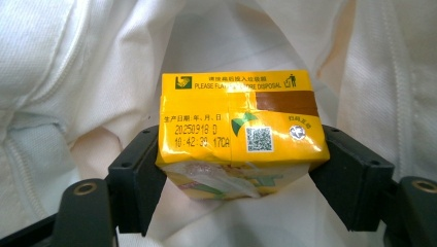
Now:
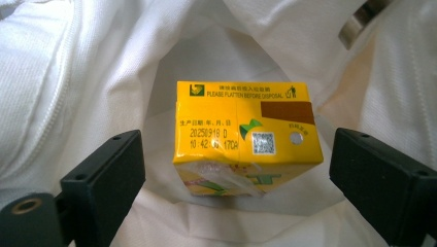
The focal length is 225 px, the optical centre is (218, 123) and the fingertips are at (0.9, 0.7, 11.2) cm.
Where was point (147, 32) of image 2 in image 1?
out of view
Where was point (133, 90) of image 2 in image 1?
[144, 43]
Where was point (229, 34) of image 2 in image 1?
[236, 13]
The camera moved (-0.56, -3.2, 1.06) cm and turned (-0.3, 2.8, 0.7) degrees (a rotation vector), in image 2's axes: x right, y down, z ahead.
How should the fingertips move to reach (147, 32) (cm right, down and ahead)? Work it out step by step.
Same point in image 1: out of view, so can't triangulate
Depth ~ 13.2 cm
Right of the camera = (x - centre x) * depth / focal length = (147 - 218) * 13.2 / 225 = -4.2 cm
Down from the camera = (y - centre y) * depth / focal length = (32 - 123) * 13.2 / 225 = -5.3 cm
Offset = (right, down, depth) - fingertips = (-4.2, -5.3, 13.2) - (0.9, 0.7, 11.2) = (-5.1, -6.0, 2.0) cm
Would the fingertips close on that exact spot? no
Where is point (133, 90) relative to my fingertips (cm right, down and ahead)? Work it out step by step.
Same point in image 1: (144, 43)
Lens distortion: small
Corrected for the turn = (144, 43) rotated by (0.3, -2.8, -0.7) degrees = (130, 41)
Shift in y = 41 - 90 = -49 px
Pixels from centre = 41 - 123 = -82 px
Depth = (focal length * move down - pixels from centre * move ahead) / shift = (225 * (-3.2) - (-82) * 1.06) / (-49) = (-720 - (-86.92)) / (-49) = -633.08 / (-49) = 12.9 cm
Right of the camera = (x - centre x) * depth / focal length = (133 - 218) * 12.9 / 225 = -4.9 cm
Down from the camera = (y - centre y) * depth / focal length = (90 - 123) * 12.9 / 225 = -1.9 cm
Offset = (right, down, depth) - fingertips = (-4.9, -1.9, 12.9) - (0.9, 0.7, 11.2) = (-5.8, -2.6, 1.7) cm
Would the fingertips close on that exact spot? no
